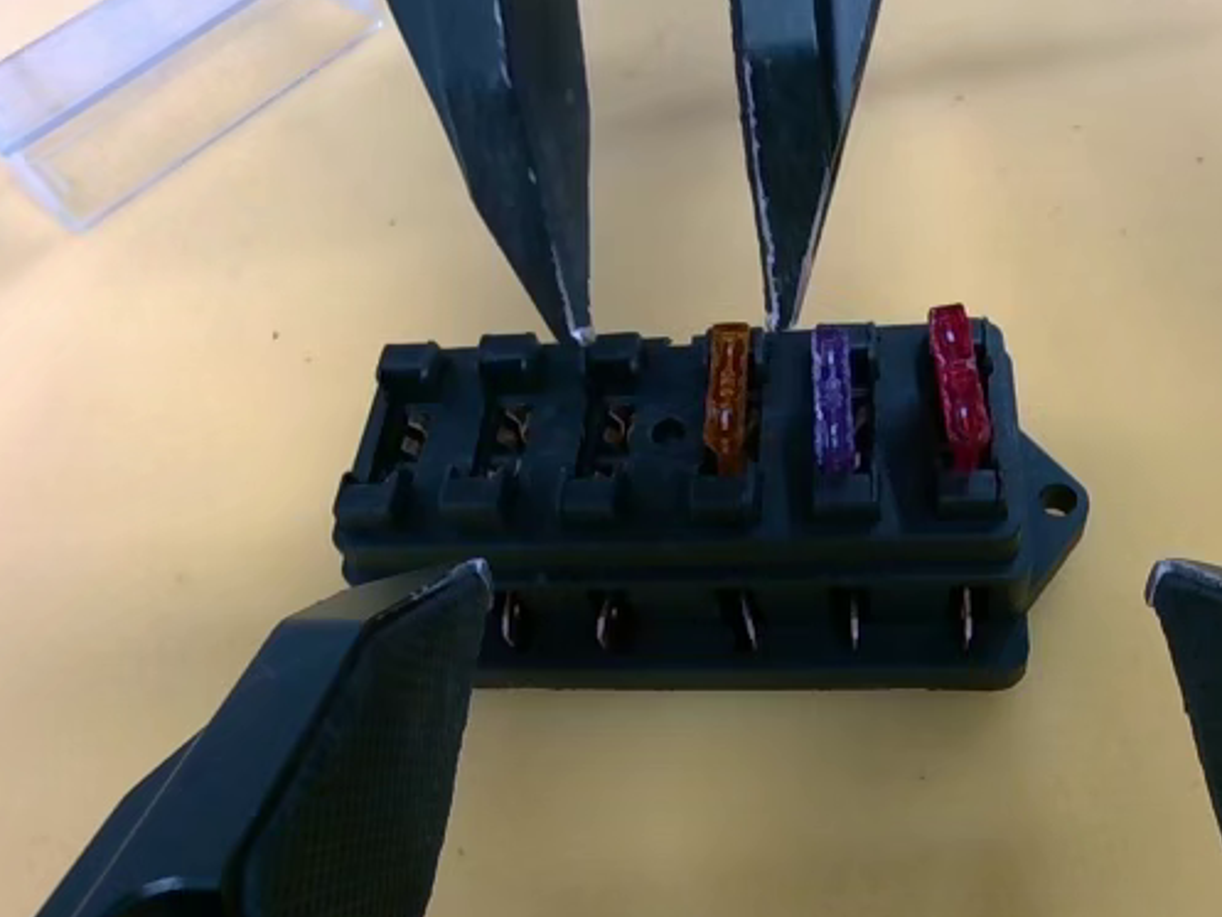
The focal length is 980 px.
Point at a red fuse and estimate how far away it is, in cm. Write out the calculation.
Pixel: (960, 379)
Edges: (943, 305), (976, 467)
Apparent span = sqrt((976 - 943)**2 + (467 - 305)**2) = 165 px
True span ~ 2.1 cm
Depth = focal length * true span / apparent span = 980 * 2.1 / 165 = 12.5 cm
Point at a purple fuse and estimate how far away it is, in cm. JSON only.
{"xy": [827, 347], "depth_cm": 12.4}
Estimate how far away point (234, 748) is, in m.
0.06
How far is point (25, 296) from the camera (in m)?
0.21
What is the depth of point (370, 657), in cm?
7.3
